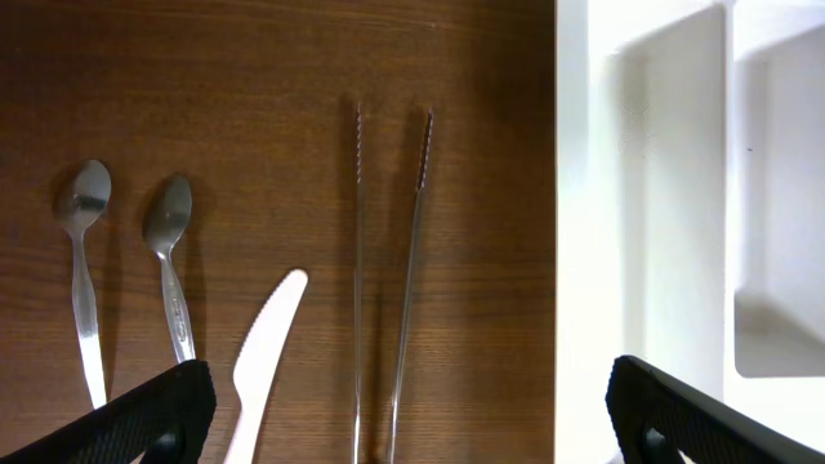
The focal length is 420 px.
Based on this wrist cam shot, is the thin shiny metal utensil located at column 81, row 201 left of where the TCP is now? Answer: Yep.
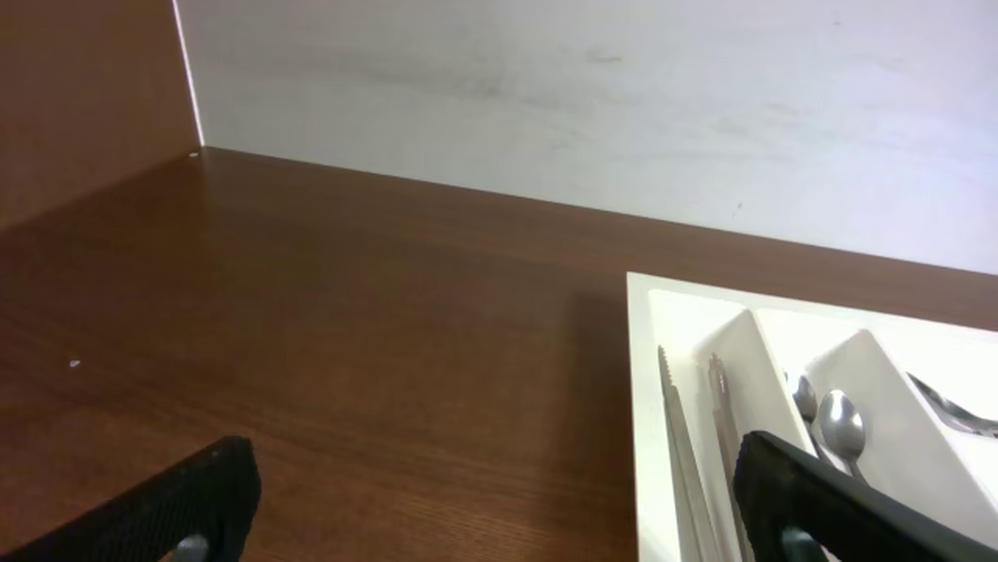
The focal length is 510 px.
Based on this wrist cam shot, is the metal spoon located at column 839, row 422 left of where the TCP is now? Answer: Nope.
